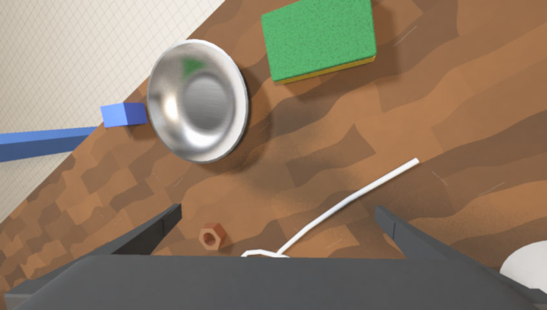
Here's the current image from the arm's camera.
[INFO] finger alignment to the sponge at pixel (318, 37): 3.6 cm right, then 12.2 cm up
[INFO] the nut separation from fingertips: 24.1 cm
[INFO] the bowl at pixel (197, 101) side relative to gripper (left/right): left
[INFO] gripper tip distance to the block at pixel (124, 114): 28.0 cm
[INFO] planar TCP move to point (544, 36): 21.3 cm right, then 11.5 cm up
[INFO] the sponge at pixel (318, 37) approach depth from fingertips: 10.5 cm
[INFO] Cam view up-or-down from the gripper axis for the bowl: up
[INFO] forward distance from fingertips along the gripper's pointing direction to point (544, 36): 8.1 cm
